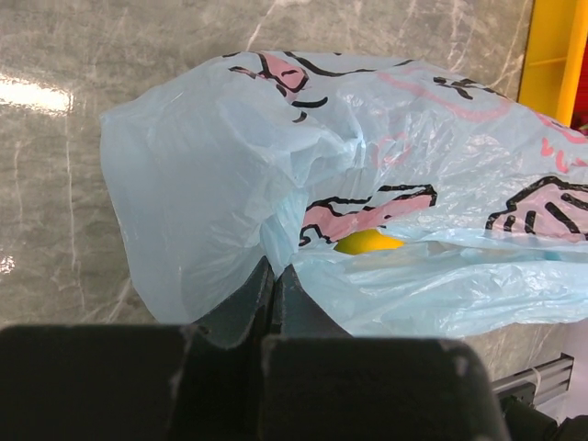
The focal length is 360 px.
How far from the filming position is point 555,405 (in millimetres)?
703

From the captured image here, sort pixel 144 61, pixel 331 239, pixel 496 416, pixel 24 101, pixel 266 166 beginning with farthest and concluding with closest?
pixel 144 61 > pixel 24 101 > pixel 331 239 > pixel 266 166 > pixel 496 416

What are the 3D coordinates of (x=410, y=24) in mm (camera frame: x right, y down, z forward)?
(105, -178, 319)

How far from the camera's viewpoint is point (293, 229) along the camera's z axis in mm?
128

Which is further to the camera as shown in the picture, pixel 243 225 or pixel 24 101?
pixel 24 101

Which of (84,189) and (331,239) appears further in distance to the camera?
(84,189)

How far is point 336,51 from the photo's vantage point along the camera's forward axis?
27.8cm

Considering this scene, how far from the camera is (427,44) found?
33.6cm

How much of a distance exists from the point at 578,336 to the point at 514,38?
61.3 cm

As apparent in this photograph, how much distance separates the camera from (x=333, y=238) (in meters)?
0.147

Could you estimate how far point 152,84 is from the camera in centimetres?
21.0

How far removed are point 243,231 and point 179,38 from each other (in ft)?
0.491

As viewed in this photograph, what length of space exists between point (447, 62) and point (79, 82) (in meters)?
0.327

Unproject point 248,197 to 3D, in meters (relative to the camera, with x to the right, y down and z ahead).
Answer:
(-0.015, -0.009, 0.124)

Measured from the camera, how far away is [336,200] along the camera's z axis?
0.440ft

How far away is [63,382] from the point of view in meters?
0.031

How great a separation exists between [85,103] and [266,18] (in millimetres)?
130

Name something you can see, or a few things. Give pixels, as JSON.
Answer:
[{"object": "yellow fruit", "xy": [367, 243]}]
